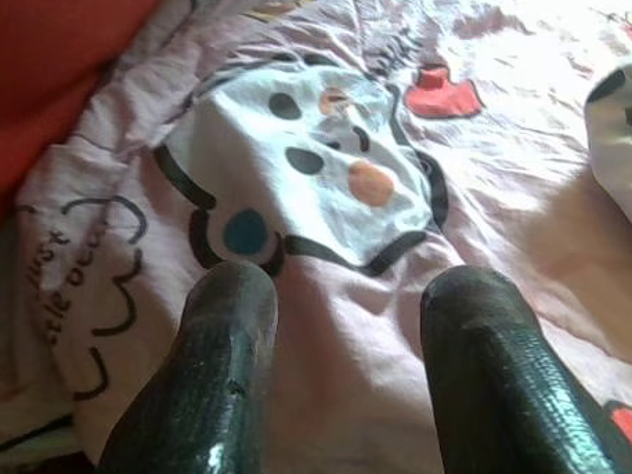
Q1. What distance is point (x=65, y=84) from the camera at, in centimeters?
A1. Around 34 centimeters.

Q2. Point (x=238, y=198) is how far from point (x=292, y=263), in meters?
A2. Around 0.05 meters.

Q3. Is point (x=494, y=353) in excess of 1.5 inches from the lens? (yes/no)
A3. Yes.

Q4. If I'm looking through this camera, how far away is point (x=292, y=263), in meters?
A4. Around 0.25 meters.

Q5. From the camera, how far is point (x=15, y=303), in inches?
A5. Around 13 inches.

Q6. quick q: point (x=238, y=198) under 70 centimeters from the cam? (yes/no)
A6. Yes.

